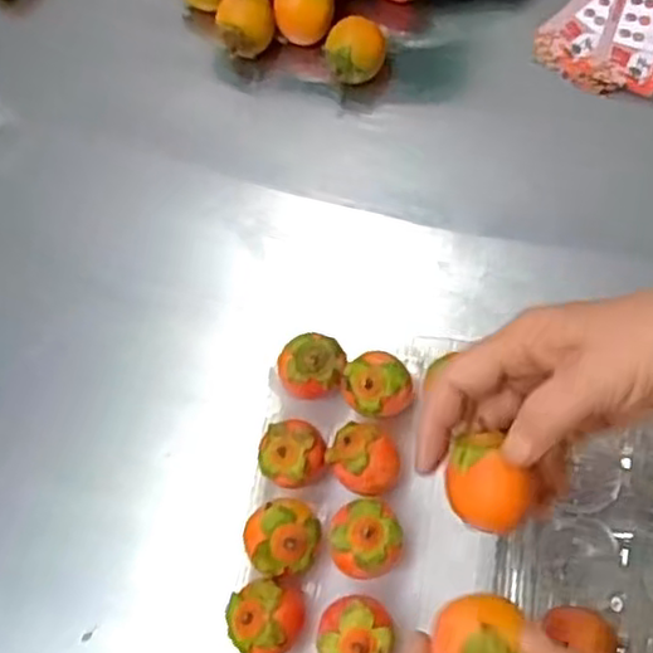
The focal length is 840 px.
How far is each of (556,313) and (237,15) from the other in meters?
0.329

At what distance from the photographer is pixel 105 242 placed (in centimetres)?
55.0

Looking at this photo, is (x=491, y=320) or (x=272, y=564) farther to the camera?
(x=491, y=320)

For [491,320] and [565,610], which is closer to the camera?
[565,610]

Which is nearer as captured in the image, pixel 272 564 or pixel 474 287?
pixel 272 564

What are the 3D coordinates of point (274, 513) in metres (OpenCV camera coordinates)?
(-0.026, 0.097, 0.439)

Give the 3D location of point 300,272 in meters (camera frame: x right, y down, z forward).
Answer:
(-0.016, -0.034, 0.537)

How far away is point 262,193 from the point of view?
21.91 inches

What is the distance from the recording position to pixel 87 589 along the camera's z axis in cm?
49.6

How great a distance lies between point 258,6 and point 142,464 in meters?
0.305

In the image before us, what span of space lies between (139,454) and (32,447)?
0.205 ft

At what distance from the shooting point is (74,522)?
1.677 ft

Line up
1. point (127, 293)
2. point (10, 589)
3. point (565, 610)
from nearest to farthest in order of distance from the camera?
1. point (565, 610)
2. point (10, 589)
3. point (127, 293)

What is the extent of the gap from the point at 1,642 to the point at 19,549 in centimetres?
5.1

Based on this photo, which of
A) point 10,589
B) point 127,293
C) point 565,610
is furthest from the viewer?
point 127,293

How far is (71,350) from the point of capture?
1.763 ft

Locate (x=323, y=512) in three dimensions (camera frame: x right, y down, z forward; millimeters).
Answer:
(-1, 108, 486)

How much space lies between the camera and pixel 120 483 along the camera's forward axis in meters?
0.520

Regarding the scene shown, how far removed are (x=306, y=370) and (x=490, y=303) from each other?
0.125 metres

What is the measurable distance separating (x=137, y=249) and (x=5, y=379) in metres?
0.112

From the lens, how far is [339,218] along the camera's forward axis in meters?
0.542

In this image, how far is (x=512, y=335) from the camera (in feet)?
1.132

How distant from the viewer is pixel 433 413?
1.171 feet
